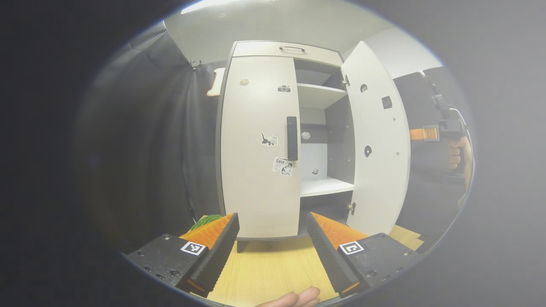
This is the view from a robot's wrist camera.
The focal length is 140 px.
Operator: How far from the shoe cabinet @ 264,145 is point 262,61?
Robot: About 15.1 in.
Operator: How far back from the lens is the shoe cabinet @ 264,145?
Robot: About 16.5 in.
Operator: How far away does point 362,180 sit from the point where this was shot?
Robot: About 16.3 in.
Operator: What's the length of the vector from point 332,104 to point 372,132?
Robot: About 13.8 in.
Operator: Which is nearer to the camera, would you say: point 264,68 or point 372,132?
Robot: Point 372,132.
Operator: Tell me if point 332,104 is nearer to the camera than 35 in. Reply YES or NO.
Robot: YES.
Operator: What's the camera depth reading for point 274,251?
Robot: About 18.7 in.
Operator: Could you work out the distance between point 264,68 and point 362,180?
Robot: About 23.3 in.
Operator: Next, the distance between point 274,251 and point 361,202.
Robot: About 17.4 in.
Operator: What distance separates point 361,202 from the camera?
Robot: About 15.8 in.
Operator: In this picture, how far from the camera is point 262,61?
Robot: About 16.2 in.
